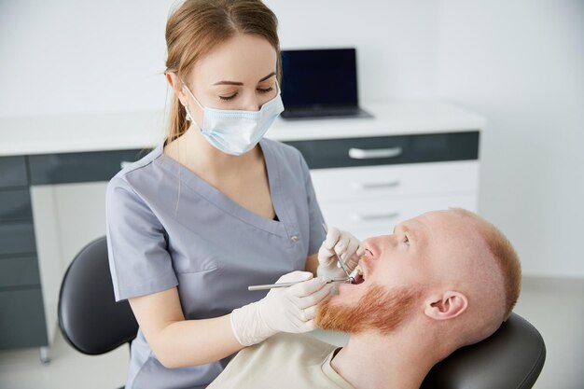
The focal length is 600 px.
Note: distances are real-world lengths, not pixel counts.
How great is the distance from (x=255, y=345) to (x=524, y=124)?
2052 mm

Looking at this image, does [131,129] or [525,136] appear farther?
[525,136]

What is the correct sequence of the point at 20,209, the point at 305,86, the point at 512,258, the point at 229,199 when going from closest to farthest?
the point at 512,258 → the point at 229,199 → the point at 20,209 → the point at 305,86

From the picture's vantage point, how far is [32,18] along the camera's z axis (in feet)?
8.20

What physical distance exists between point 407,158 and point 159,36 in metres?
1.18

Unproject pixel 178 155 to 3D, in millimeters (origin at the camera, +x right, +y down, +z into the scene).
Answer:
(-244, -84, 1298)

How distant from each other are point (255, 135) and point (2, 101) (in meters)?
1.76

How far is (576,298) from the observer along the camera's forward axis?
2.86 meters

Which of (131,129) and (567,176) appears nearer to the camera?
(131,129)

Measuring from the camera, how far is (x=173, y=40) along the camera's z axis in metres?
1.21

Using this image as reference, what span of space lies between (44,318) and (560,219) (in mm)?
2346

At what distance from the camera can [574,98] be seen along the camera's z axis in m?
2.74

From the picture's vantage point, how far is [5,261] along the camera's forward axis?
224 cm

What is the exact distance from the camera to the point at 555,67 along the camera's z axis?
272 cm

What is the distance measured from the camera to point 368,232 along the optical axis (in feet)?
8.00

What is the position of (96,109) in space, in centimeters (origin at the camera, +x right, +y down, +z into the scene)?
(-86, -37, 265)

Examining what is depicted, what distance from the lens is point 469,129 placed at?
236cm

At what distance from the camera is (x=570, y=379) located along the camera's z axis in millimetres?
2291

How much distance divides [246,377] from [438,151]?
1504mm

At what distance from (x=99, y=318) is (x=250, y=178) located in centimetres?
45

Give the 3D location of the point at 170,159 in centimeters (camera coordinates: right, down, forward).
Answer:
(-26, -7, 128)

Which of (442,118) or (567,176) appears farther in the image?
(567,176)

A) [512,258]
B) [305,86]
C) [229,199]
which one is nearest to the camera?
[512,258]
